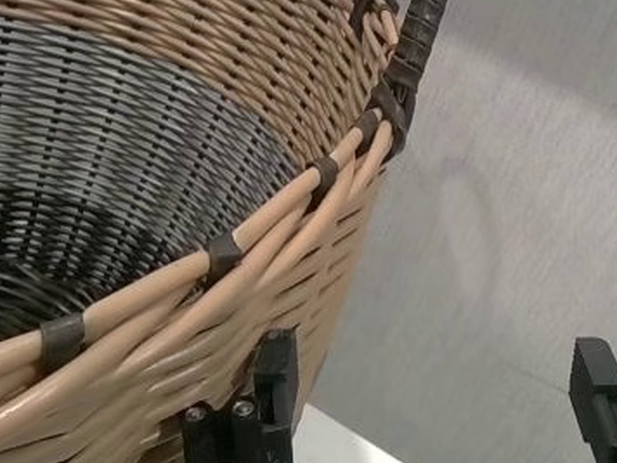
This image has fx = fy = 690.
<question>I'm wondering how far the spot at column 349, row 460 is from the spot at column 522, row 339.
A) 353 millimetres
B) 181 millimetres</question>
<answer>B)</answer>
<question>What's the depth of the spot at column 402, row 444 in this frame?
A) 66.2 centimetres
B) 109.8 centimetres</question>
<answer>A)</answer>
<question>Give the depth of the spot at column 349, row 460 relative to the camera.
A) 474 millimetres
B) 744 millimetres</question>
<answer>A)</answer>
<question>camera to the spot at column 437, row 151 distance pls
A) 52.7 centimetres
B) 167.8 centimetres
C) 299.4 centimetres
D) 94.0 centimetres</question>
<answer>A)</answer>
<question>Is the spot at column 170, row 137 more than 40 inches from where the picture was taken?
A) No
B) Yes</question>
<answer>A)</answer>
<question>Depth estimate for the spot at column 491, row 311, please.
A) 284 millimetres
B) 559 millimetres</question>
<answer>B)</answer>
